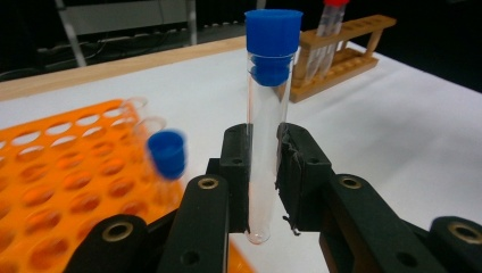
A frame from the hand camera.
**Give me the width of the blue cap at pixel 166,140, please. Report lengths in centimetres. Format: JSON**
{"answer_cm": 1.3}

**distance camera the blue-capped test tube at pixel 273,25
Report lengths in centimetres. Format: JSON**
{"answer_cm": 5.6}

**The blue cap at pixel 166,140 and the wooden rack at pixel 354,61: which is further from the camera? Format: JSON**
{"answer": "wooden rack"}

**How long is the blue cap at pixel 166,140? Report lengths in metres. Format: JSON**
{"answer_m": 0.021}

